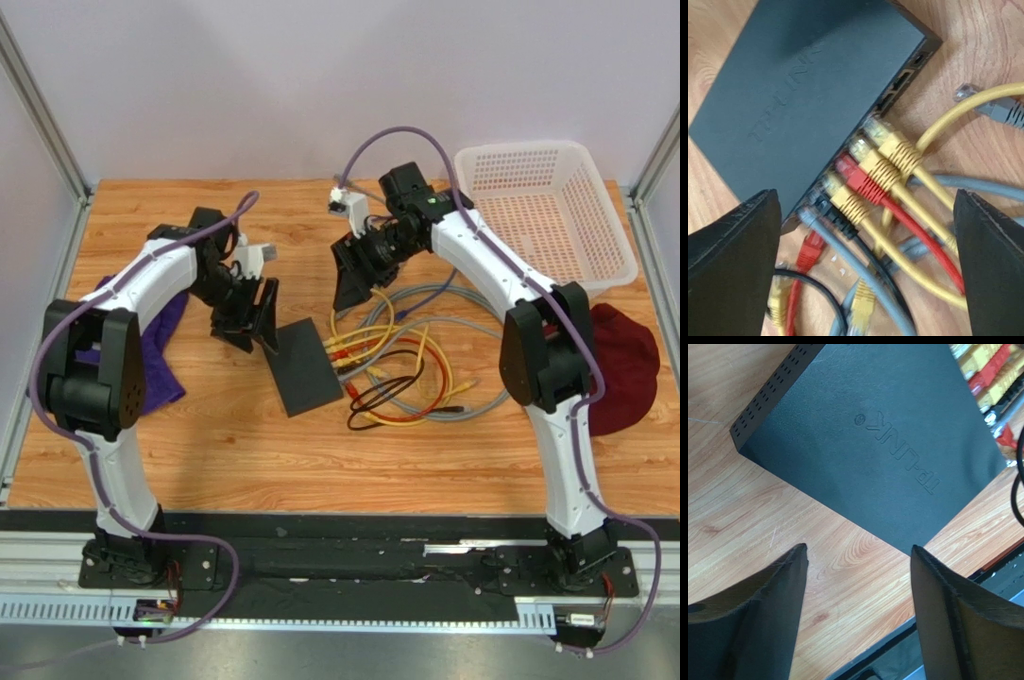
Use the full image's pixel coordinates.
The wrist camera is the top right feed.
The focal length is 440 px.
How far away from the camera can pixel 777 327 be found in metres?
0.325

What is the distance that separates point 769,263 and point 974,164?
13.8 centimetres

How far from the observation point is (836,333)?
290 millimetres

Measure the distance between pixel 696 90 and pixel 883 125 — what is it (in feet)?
0.554

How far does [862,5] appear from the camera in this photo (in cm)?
22.3

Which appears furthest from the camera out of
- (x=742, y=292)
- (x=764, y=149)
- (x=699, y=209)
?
(x=699, y=209)

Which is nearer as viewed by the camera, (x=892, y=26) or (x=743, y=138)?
(x=892, y=26)

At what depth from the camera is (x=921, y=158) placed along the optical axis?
0.241 m

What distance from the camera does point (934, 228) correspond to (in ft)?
0.791

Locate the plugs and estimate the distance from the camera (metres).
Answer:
(887, 152), 0.235 metres

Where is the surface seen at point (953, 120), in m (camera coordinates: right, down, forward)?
(0.052, -0.025, 0.230)

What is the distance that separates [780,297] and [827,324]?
0.038 m

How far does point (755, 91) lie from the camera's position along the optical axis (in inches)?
10.54

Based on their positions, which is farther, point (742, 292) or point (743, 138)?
point (743, 138)

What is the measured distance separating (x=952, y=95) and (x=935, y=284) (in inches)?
4.14

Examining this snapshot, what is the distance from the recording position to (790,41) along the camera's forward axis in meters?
0.250

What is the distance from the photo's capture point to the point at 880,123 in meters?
0.238

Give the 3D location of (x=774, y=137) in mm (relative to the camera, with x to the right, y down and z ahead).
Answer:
(-49, -18, 265)
